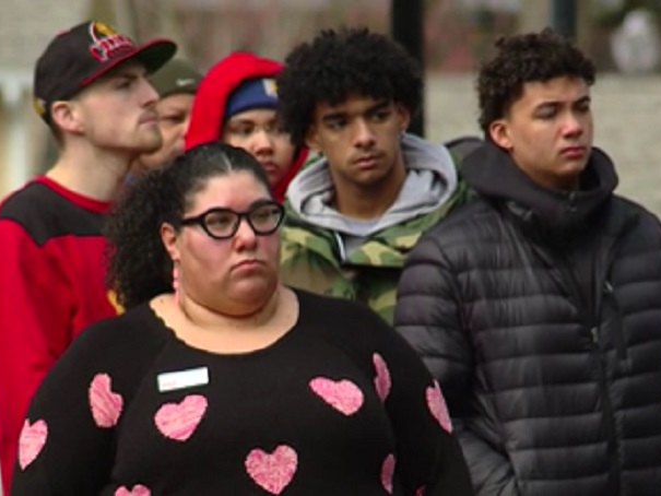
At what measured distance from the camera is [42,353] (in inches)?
530

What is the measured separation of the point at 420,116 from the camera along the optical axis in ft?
54.4

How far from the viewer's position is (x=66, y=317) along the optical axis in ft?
44.9

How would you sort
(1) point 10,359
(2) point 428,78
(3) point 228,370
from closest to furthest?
(3) point 228,370 → (1) point 10,359 → (2) point 428,78

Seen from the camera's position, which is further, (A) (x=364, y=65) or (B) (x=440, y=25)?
(B) (x=440, y=25)

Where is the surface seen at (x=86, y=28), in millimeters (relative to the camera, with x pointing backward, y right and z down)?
(-14613, -684, -615)

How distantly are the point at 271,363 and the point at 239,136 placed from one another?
398 centimetres

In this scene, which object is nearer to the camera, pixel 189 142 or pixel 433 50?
pixel 189 142

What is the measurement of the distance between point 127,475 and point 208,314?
542 mm

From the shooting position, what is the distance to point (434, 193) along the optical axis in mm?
14296

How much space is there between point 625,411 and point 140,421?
6.84 ft

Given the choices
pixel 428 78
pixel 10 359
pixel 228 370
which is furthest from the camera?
pixel 428 78

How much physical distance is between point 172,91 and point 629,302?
4.13 meters

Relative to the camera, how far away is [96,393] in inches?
450

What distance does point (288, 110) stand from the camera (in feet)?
48.0

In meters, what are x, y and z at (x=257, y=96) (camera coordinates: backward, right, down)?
(-15.47, -0.22, -0.45)

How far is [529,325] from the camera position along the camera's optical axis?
13060mm

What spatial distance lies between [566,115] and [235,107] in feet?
6.63

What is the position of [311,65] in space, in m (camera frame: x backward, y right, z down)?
(-14.56, -0.05, -0.51)

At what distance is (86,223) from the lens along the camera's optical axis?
1391 centimetres

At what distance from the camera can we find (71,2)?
5952 centimetres

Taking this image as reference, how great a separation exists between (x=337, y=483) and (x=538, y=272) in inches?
78.7
